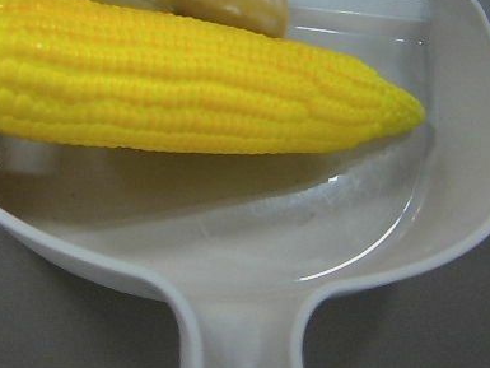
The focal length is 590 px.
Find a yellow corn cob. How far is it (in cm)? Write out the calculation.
Pixel: (56, 68)
Edges: (134, 147), (154, 12)
Span in pixels = √((154 - 134)² + (147 - 12)²) = 136 px
True span ≈ 4.6 cm
Depth = focal length × true span / span in pixels = 590 × 4.6 / 136 = 20.0 cm
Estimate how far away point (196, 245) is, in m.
0.231
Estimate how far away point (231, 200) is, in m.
0.241
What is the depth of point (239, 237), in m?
0.235
